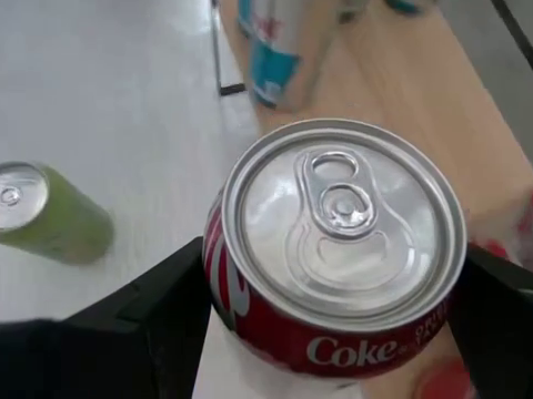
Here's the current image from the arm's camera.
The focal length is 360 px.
1. What does the red Coke can measure across in millimetres? Number only.
58
